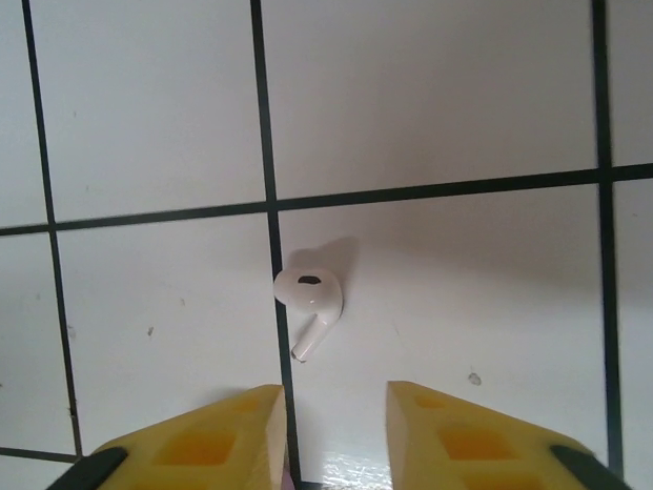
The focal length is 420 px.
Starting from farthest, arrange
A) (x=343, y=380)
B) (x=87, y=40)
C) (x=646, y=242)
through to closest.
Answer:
1. (x=87, y=40)
2. (x=343, y=380)
3. (x=646, y=242)

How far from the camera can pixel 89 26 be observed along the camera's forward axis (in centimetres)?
15.9

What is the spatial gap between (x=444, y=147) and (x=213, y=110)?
0.08 m

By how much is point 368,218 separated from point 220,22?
3.35 inches

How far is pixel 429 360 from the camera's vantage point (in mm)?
130

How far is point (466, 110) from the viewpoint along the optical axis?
0.12 m

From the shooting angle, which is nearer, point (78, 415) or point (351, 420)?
point (351, 420)

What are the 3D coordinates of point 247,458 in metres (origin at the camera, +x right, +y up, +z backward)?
(-0.012, -0.032, -0.061)

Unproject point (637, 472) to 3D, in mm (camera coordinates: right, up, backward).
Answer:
(88, -65, -116)

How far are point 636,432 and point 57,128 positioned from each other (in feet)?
0.74

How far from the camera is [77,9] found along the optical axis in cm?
16.0

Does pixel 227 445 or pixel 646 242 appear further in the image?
pixel 646 242

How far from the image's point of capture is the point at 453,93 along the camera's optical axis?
0.12 metres

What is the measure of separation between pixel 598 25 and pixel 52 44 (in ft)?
0.63

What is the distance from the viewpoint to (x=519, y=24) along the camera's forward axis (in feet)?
0.38

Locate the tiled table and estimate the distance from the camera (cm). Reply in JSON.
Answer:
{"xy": [464, 89], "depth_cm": 12.3}

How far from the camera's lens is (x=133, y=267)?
0.527ft

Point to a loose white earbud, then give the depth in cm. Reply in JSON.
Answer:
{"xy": [309, 300], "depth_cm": 13.2}

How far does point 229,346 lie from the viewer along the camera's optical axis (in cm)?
15.1
